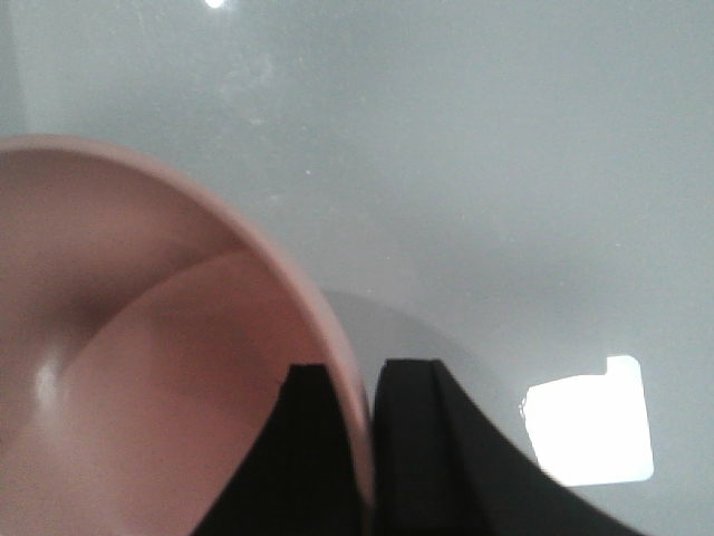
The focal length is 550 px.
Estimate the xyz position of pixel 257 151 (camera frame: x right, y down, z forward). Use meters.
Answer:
(-0.033, -0.036, 0.189)

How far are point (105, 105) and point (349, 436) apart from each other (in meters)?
0.164

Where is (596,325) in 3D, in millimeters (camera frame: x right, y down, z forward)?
(75, 22, 172)

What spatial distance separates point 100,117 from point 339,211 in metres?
0.094

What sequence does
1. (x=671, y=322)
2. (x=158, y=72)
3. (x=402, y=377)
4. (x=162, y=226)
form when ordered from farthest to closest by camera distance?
(x=158, y=72), (x=671, y=322), (x=162, y=226), (x=402, y=377)

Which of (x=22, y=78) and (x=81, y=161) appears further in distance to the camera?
(x=22, y=78)

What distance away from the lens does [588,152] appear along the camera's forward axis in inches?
6.76

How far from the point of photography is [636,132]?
169mm

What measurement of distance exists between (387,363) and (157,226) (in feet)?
0.234

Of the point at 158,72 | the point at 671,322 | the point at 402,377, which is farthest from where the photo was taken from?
the point at 158,72

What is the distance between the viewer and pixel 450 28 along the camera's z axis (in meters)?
0.179

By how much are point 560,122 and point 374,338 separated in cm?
9.1

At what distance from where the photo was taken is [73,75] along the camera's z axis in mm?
202

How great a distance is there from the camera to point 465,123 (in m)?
0.178

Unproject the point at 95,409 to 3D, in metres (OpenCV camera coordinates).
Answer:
(-0.073, 0.043, 0.155)

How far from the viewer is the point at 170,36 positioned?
0.195 m

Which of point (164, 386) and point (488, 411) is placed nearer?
point (164, 386)

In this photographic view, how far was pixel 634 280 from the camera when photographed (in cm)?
17.0

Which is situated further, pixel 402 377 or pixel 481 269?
pixel 481 269

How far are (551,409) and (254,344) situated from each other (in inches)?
3.79

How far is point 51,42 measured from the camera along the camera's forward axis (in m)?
0.204

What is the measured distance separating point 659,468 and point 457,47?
14.5 cm

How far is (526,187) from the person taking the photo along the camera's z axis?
0.175 meters
